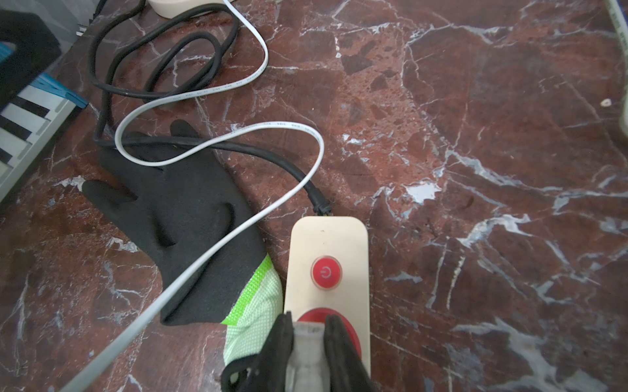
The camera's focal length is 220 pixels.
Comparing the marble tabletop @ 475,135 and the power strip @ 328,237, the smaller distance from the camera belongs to the power strip.
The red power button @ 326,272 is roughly 0.7 inches across.
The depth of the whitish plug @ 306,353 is 3.0 inches.
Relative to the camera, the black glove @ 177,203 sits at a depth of 7.2 inches.
